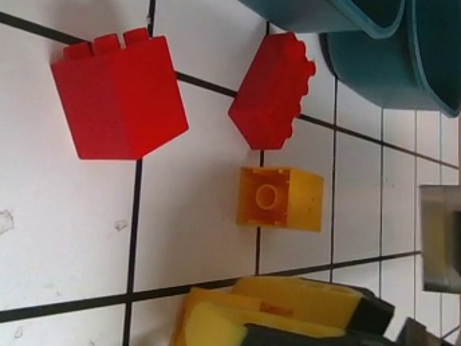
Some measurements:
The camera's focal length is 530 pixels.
the red plastic brick at (x=119, y=94) grasp width: 1.7 in
the red plastic brick at (x=119, y=94) depth value: 7.1 in
